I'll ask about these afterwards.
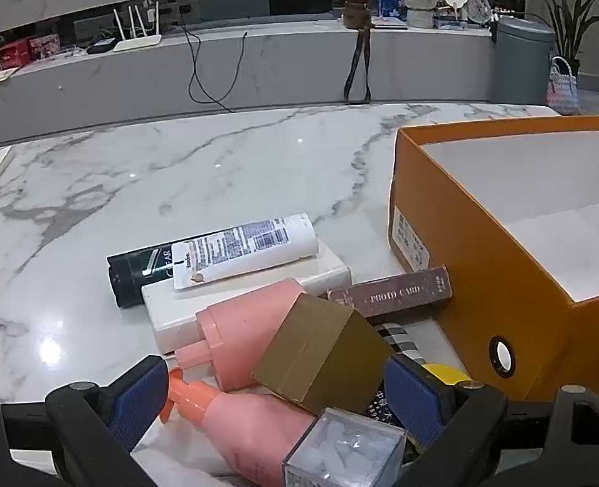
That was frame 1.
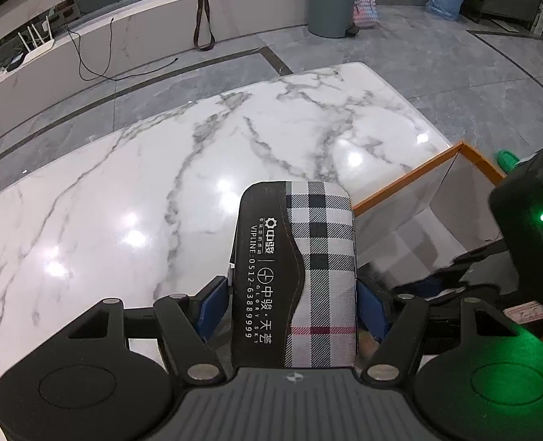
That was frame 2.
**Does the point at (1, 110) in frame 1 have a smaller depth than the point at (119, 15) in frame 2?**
no

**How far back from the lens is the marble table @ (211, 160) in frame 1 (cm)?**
roughly 56.7 centimeters

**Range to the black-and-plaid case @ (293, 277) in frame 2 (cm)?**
roughly 13.5 centimeters

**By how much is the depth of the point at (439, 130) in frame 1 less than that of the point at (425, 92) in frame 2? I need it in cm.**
73.6 centimeters

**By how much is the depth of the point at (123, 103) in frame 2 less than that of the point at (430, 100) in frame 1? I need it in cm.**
68.5 centimeters

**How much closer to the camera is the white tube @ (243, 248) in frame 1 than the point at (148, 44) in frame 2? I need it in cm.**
89.6 centimeters

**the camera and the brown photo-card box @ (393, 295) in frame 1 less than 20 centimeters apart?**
no

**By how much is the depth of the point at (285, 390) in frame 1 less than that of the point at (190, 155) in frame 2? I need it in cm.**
15.2 centimeters

